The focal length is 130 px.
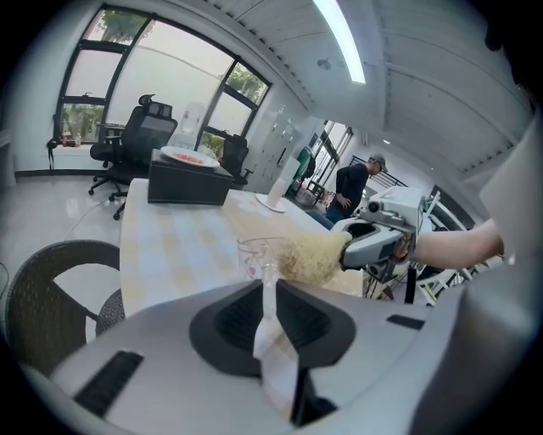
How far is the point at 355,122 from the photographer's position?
2.108 meters

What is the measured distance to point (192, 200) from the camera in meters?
0.298

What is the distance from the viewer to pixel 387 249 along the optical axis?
12.4 cm

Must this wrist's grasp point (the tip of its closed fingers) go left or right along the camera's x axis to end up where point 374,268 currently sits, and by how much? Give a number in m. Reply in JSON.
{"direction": "right", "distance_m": 0.166}

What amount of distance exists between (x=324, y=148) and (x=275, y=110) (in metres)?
2.486

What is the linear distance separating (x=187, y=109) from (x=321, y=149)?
3.963m

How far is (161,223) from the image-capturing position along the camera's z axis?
0.667ft

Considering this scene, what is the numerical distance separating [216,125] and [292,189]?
2.521 m

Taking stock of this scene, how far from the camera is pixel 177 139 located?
138.5 centimetres

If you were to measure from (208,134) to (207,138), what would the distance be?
6.8 centimetres

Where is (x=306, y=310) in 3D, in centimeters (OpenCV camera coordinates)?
(2.2, 5.6, 6.4)

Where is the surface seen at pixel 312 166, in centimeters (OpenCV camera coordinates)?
(126.2, -148.2, 347.4)

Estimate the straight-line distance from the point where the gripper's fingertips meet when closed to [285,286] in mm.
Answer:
15

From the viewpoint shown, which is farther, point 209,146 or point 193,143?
point 209,146

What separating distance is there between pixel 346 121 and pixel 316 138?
1195mm

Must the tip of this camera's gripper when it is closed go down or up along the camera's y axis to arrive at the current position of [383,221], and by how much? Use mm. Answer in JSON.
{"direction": "up", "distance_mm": 46}

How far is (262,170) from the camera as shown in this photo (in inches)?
100.03

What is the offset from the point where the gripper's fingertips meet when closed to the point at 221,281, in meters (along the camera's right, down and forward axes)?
(-0.080, 0.045, 0.066)

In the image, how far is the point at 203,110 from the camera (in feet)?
4.623

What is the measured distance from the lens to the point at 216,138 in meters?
2.217

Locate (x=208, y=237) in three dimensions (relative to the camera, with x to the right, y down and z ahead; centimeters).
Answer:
(-12.2, 4.1, 24.0)

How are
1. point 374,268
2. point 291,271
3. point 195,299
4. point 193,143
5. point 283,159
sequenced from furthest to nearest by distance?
point 283,159, point 193,143, point 374,268, point 291,271, point 195,299

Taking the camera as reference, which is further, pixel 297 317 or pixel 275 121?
pixel 275 121

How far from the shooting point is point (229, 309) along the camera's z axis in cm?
6.0

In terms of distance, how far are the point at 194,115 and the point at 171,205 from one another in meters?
1.987

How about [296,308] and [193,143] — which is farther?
[193,143]

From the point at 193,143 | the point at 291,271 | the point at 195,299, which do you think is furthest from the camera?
the point at 193,143
